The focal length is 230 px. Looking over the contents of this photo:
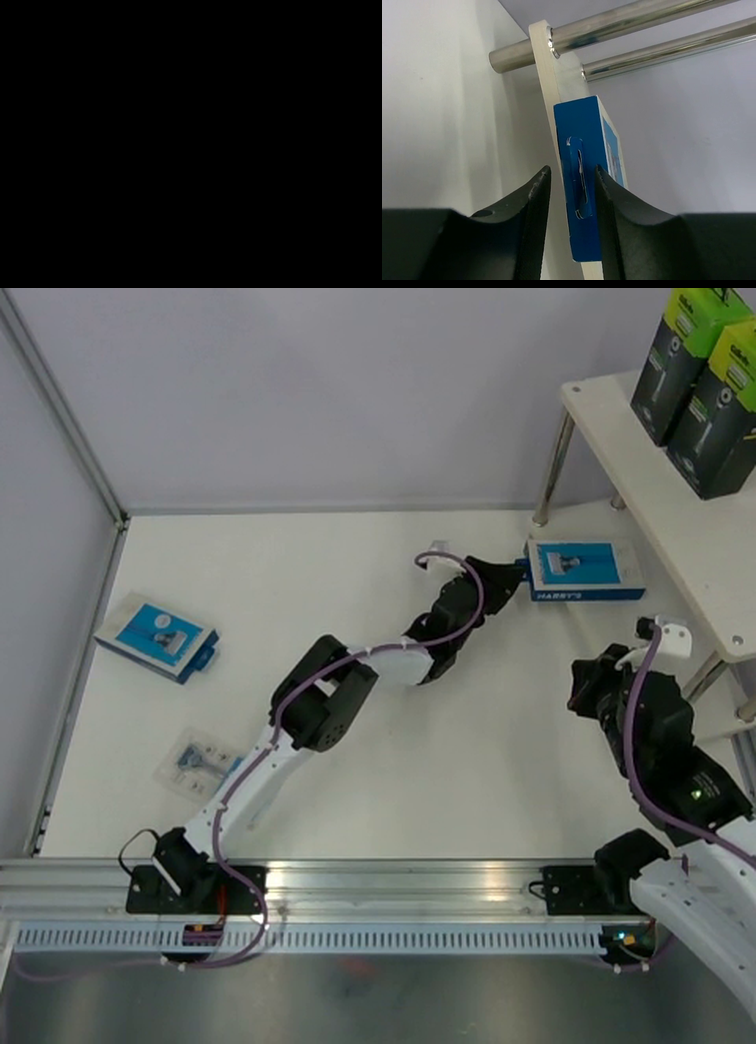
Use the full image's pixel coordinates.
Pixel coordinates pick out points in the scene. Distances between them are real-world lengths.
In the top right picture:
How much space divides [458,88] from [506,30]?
0.461 ft

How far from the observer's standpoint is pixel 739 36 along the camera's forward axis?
322 millimetres

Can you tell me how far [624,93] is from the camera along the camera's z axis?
21.70 inches

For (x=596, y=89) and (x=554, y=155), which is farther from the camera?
(x=596, y=89)

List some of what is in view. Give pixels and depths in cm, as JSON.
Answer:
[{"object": "flat blue-and-white box", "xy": [588, 125], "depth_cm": 15.9}]

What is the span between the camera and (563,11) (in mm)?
353

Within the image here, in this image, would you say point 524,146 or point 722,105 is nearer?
point 524,146

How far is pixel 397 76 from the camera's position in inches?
5.06

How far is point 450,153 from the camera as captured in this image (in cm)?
15.5

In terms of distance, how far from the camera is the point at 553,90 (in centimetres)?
21.0

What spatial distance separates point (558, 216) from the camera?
1.029 feet

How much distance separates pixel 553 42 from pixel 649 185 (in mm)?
402

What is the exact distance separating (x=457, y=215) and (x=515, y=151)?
0.676ft

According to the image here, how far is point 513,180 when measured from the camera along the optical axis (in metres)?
0.224

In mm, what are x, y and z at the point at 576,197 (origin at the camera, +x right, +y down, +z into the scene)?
(3, 37, 150)

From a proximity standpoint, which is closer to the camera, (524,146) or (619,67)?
(524,146)

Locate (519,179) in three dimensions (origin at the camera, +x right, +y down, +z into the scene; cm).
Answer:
(-5.5, 4.0, 23.6)

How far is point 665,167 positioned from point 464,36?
0.458 meters
